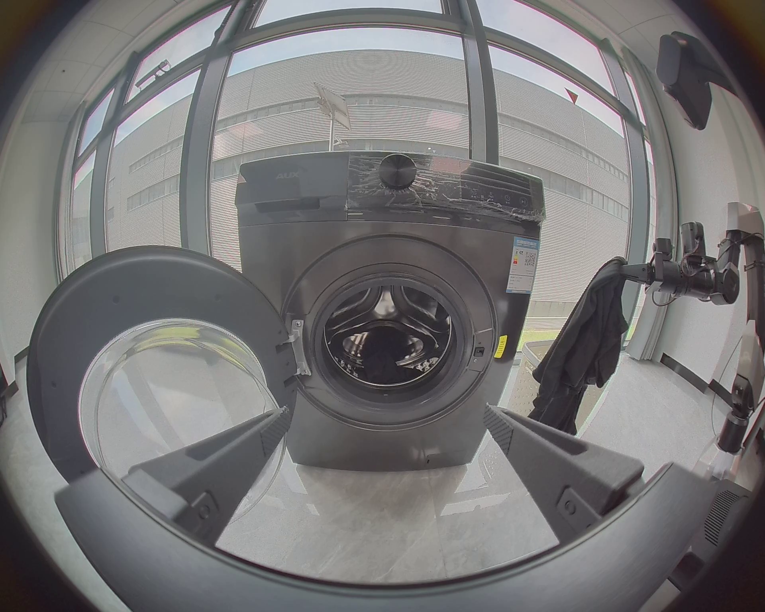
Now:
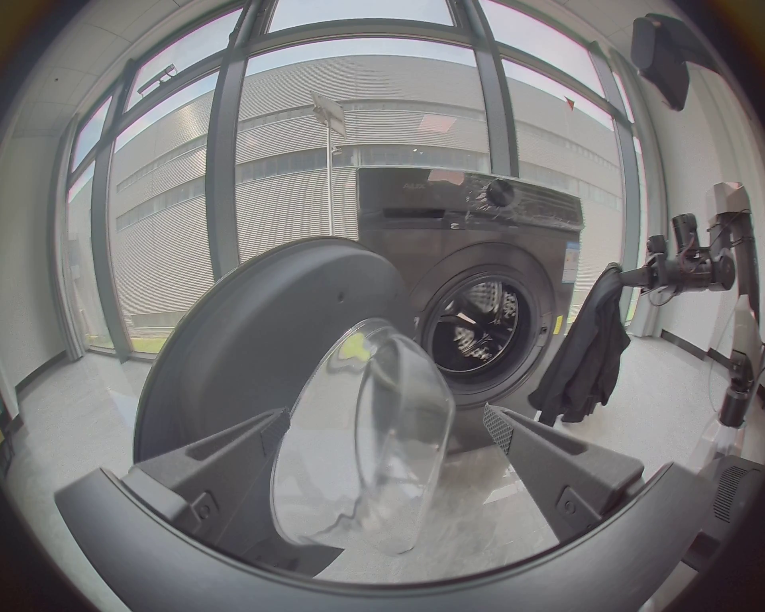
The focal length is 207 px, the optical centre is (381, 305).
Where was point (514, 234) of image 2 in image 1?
[422, 224]
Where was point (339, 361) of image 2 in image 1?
[123, 348]
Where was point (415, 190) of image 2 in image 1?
[290, 179]
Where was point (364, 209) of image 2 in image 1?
[242, 206]
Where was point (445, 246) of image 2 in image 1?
[325, 241]
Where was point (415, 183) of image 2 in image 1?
[290, 172]
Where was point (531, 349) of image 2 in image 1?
[461, 373]
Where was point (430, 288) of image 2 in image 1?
[314, 289]
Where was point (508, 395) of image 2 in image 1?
[433, 421]
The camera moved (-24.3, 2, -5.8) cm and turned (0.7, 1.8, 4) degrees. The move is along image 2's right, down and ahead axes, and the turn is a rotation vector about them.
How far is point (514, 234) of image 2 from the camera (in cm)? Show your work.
Same point in image 1: (422, 224)
Lens distortion: too large to triangulate
Depth ≈ 39.4 cm
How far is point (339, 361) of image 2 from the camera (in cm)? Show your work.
Same point in image 1: (123, 348)
Lens distortion: too large to triangulate
Depth ≈ 17.2 cm
